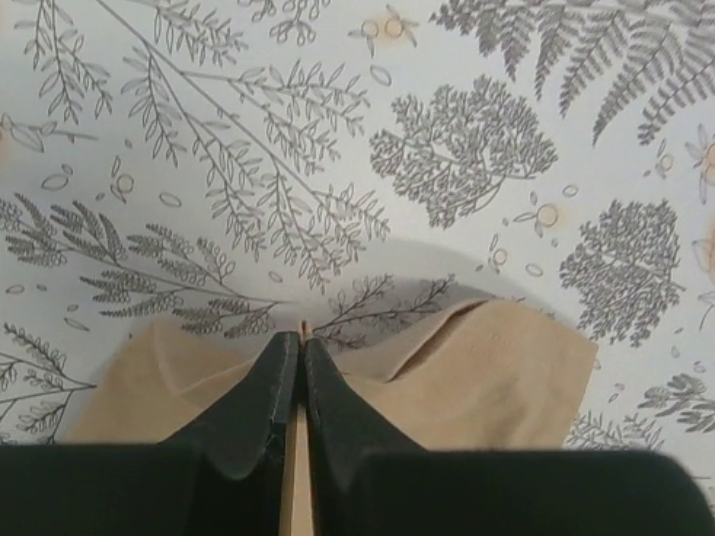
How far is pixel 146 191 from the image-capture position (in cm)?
19.7

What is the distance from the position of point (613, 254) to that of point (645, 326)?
0.122 feet

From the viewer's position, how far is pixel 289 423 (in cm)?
9.1

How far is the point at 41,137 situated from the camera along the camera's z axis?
0.186 metres

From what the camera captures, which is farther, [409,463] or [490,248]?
[490,248]

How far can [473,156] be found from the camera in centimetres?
22.7

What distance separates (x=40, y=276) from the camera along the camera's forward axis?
7.52 inches

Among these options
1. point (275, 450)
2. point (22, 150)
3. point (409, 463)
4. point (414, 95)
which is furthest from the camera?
point (414, 95)

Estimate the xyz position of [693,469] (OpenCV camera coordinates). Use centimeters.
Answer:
(15.5, 9.3, 27.5)

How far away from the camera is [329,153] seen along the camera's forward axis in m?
0.212

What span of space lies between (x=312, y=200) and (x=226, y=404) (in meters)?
0.128

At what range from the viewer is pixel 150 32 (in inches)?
7.51

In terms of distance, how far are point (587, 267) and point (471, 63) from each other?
96 mm

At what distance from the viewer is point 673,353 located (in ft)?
0.862

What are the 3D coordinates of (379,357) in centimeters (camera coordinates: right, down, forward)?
(0.8, 3.5, 22.2)

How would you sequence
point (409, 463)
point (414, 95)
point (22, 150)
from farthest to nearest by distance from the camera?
point (414, 95) > point (22, 150) > point (409, 463)

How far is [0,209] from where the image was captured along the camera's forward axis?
185 millimetres

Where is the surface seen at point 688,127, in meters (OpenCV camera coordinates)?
(0.136, -0.058, 0.249)

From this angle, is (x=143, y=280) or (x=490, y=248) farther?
(x=490, y=248)

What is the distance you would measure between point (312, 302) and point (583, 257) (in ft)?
0.376

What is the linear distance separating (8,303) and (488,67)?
197 mm

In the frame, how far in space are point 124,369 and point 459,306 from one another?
0.422ft

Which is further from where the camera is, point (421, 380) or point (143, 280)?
point (421, 380)
